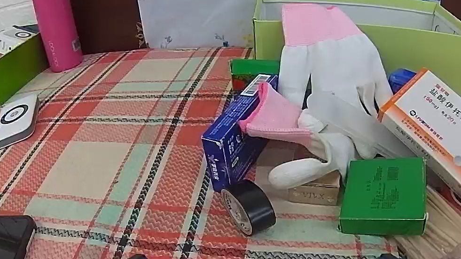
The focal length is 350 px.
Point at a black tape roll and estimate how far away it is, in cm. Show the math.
Location: (248, 206)
Edge pixels: (235, 183), (262, 230)
Apparent span = √((262 - 235)² + (230 - 183)²) = 54 px
Physical span ≈ 3.9 cm
Depth = focal length · physical span / apparent span = 350 · 3.9 / 54 = 25.3 cm
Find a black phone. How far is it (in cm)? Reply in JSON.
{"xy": [2, 239], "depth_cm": 22.6}
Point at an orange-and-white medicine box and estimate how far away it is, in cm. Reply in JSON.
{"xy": [446, 131], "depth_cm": 25.4}
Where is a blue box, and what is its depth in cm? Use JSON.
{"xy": [232, 145], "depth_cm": 26.2}
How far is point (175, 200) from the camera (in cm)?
27.6
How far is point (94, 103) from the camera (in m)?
0.395
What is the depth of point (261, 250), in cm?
23.7
